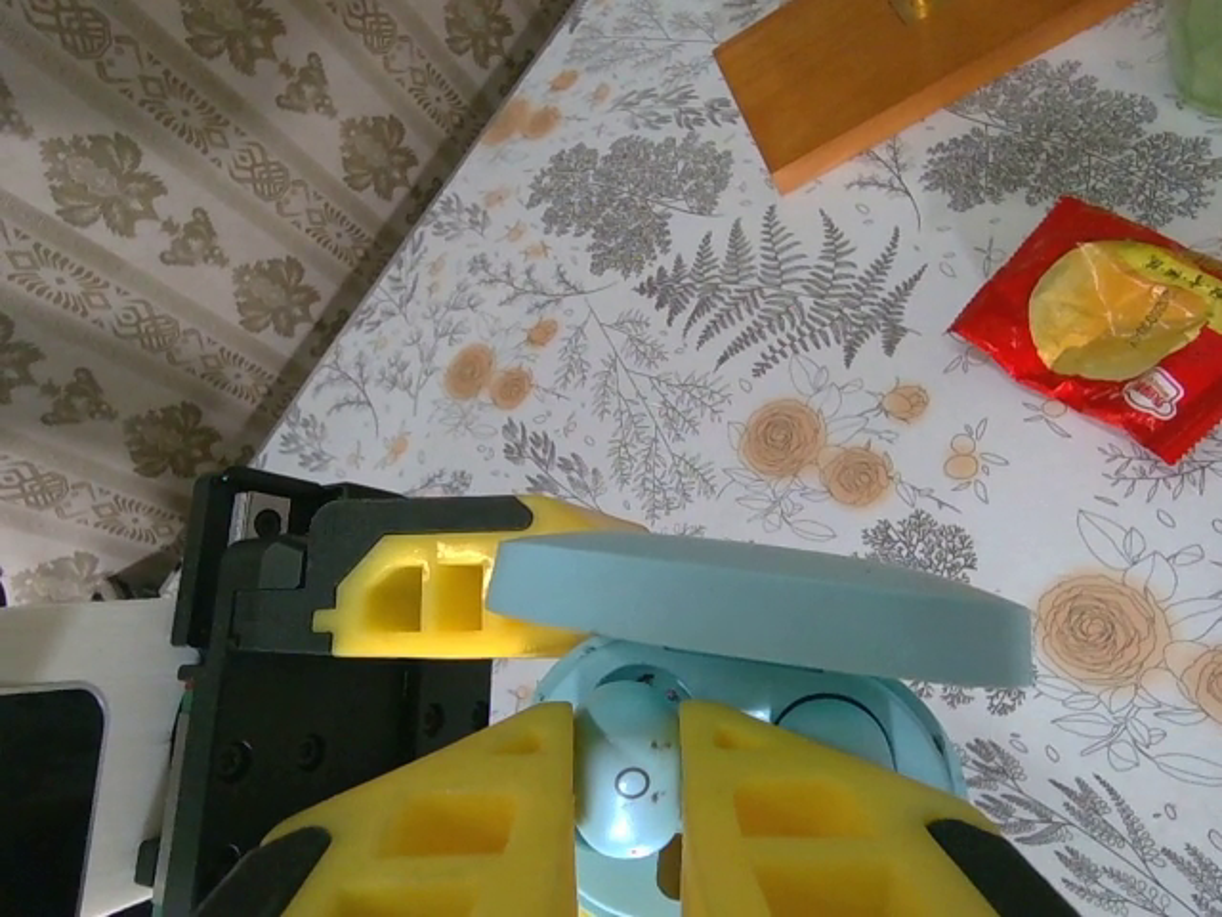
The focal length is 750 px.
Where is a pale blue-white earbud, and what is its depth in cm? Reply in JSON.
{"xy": [625, 721], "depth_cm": 8.9}
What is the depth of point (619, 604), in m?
0.072
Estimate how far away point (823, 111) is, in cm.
39.5
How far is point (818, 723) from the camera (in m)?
0.089
